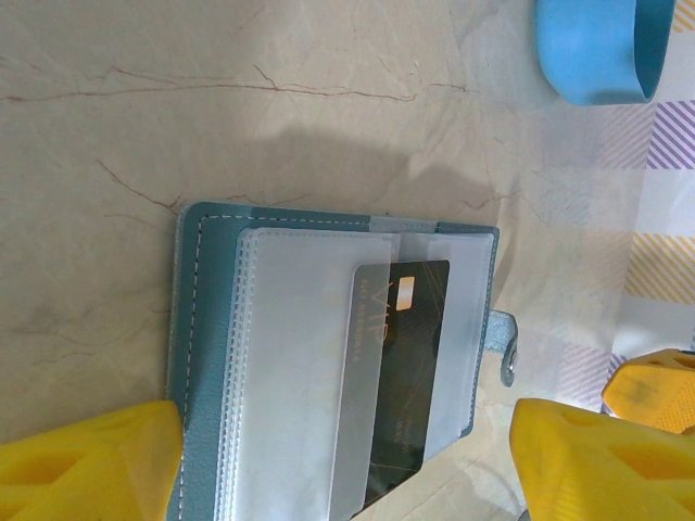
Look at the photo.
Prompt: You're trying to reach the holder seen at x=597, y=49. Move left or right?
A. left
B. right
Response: B

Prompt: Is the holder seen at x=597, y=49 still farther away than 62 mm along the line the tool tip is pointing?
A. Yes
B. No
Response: A

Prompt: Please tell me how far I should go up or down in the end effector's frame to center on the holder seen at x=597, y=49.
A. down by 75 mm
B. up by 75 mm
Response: B

